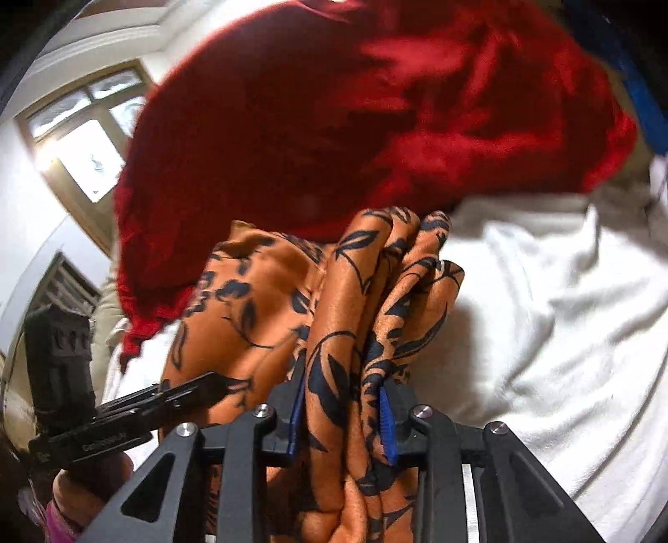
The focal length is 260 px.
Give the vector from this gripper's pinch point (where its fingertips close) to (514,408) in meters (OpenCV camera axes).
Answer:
(0.118, 0.040, 0.000)

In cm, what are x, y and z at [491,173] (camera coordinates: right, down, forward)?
(15.6, -12.3, 20.6)

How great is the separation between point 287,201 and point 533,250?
282mm

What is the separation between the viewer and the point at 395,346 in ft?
0.36

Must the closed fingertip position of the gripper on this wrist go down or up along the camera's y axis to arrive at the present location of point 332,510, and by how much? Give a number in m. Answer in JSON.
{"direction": "down", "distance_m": 0.054}

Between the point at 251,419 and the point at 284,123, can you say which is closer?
the point at 251,419

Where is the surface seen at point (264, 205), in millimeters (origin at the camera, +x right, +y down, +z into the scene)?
(-97, -118, 316)

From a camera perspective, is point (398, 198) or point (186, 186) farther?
point (186, 186)

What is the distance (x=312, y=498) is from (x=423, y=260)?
12.2 centimetres

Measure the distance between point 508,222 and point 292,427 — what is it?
25.5 cm

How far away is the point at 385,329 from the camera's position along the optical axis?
10.8 cm

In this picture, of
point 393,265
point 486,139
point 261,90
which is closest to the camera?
point 393,265

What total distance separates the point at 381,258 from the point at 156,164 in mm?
499

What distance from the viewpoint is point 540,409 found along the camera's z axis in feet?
0.38

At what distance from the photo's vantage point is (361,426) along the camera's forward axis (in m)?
0.10

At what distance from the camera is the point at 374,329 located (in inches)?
4.34

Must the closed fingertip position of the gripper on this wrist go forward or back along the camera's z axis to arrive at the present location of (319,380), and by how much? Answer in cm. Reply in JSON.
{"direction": "back", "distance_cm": 3.6}

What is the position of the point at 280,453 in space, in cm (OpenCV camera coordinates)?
(-1.7, 4.8, 6.5)

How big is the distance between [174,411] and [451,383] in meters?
0.19

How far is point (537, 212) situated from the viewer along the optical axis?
0.19 m

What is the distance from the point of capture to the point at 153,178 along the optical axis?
1.205ft

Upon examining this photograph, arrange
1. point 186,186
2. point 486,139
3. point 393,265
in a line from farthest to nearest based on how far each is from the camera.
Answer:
point 186,186, point 486,139, point 393,265

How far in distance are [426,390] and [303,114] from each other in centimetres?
33.9

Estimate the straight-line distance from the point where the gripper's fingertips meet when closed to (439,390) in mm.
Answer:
84

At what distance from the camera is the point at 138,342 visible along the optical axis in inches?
15.03

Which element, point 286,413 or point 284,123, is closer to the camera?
point 286,413

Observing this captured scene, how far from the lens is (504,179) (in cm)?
20.4
